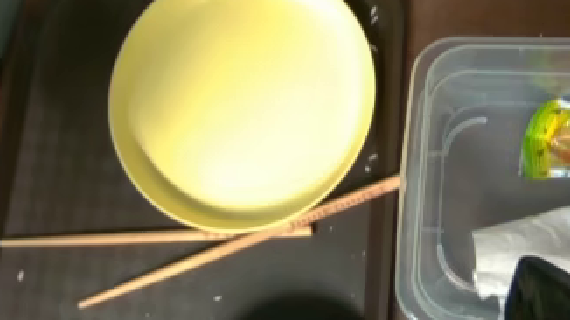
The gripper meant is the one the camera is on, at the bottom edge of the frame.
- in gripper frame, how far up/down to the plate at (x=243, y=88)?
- Down 3 inches.
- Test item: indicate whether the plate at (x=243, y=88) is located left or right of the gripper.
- Right.
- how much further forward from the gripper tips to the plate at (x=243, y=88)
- ~11 inches.
